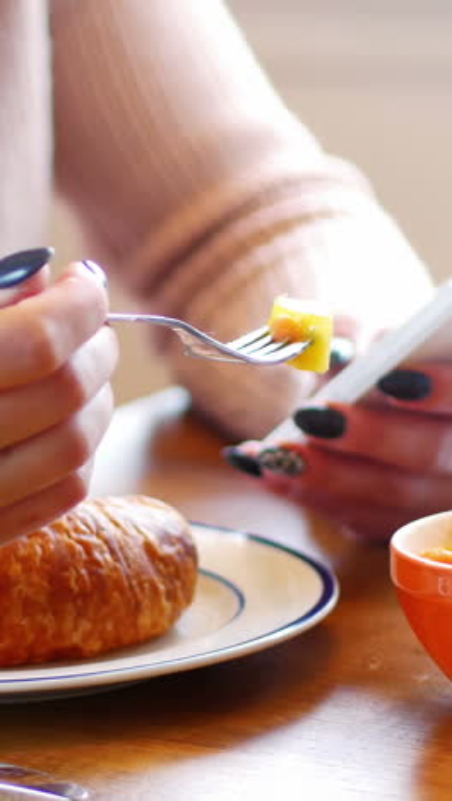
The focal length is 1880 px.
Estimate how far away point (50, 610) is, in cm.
88.5
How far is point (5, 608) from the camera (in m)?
0.878
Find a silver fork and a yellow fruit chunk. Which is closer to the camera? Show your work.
Silver fork: at (225, 351), depth ≈ 78.4 cm
Yellow fruit chunk: at (303, 329), depth ≈ 87.9 cm
Comparison: 78.4 < 87.9
Closer: silver fork
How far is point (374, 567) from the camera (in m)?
1.039
